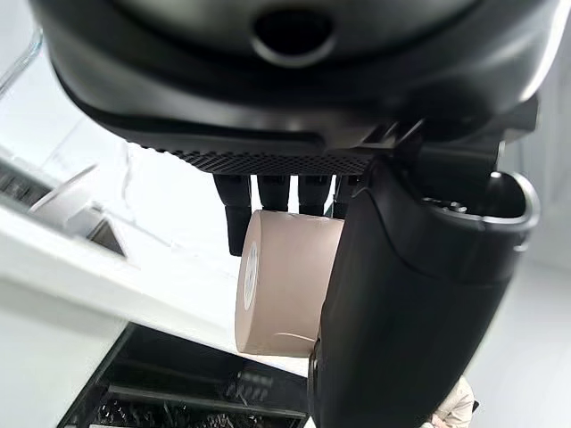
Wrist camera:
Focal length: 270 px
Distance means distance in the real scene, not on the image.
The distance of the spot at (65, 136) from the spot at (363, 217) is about 840 mm.
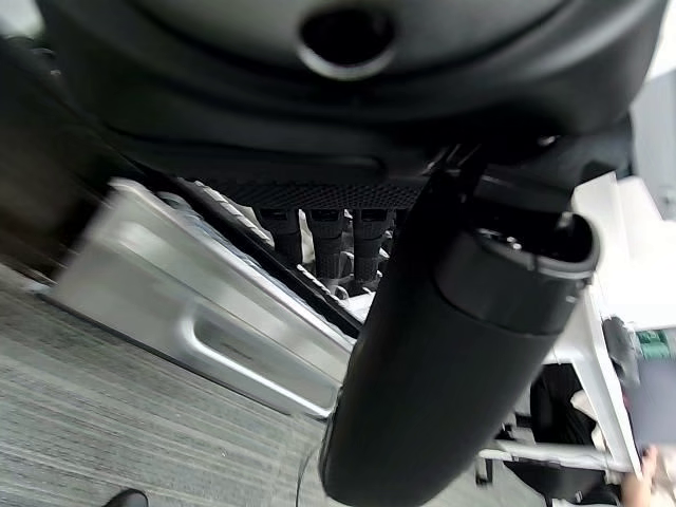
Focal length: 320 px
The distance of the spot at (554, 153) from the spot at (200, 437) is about 814 mm.
